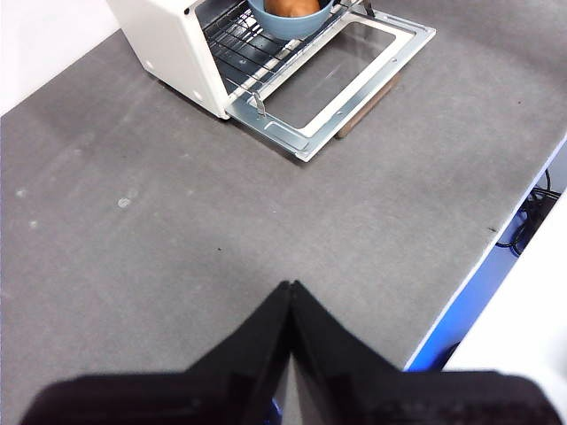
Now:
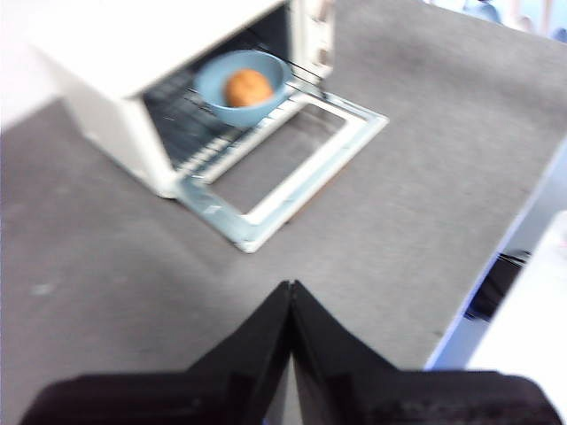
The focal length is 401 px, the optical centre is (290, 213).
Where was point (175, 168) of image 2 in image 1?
[229, 88]
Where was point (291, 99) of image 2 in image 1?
[337, 16]
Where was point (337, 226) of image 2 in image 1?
[388, 138]
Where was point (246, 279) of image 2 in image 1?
[303, 189]
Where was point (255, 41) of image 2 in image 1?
out of view
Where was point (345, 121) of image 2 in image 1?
[392, 36]
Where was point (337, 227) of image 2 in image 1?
[387, 140]
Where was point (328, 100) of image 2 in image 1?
[373, 17]
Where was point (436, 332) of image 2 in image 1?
[487, 228]
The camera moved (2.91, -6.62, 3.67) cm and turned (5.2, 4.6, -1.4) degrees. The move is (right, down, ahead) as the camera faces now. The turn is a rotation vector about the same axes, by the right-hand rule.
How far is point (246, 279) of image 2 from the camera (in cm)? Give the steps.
Same point in image 1: (303, 189)
Lens distortion: small
With the camera's turn undone = (303, 189) rotated by (-5.2, -4.6, 1.4) degrees = (271, 225)
Disparity in y = 225 - 279 = -54 px
Pixels from centre = 225 - 213 = 12 px
Depth = (focal length · move down - pixels from centre · move ahead) / disparity = (401 · (-6.62) - 12 · 3.67) / (-54) = (-2654.62 - 44.04) / (-54) = -2698.66 / (-54) = 50.0 cm
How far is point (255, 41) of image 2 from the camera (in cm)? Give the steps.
Same point in image 1: out of view, so can't triangulate
Depth ≈ 61.6 cm
